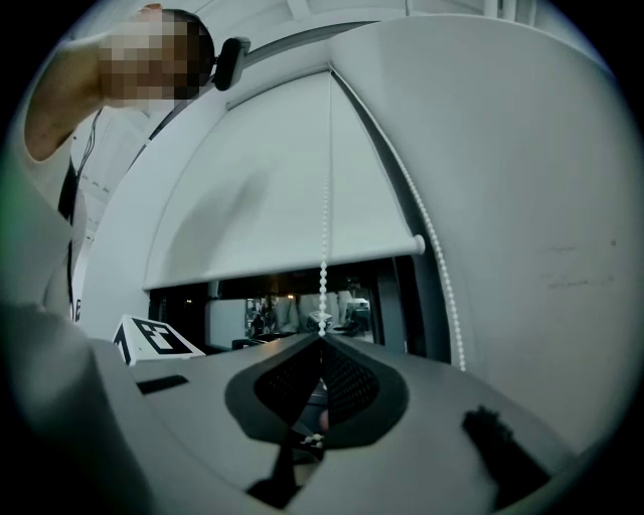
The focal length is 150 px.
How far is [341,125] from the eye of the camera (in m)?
0.285

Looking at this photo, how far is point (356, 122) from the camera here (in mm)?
279

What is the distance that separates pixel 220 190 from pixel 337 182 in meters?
0.281

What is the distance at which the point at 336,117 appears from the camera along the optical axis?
0.304 meters

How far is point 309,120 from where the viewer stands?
326 millimetres

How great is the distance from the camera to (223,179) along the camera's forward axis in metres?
0.320

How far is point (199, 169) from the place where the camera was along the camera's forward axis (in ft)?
1.332

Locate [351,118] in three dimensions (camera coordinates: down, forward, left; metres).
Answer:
(-0.342, 0.290, -0.070)

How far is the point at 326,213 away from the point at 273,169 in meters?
0.173

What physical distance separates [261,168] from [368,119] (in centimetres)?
29.5

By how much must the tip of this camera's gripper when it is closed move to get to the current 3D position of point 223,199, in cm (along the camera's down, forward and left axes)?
(-18.2, 18.2, 21.1)

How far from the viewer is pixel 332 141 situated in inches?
10.50

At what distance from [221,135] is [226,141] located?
138 mm

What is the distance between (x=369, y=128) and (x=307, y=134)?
148 mm

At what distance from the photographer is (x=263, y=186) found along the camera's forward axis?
10.43 inches

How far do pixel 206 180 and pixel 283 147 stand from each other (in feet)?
0.834

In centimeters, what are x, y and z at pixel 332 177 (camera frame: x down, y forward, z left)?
(-12.9, 22.7, -1.6)

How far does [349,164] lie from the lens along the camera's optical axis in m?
0.228

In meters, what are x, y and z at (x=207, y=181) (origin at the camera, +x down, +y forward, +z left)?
(-0.219, 0.347, 0.329)

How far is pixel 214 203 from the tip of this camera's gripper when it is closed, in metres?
0.352
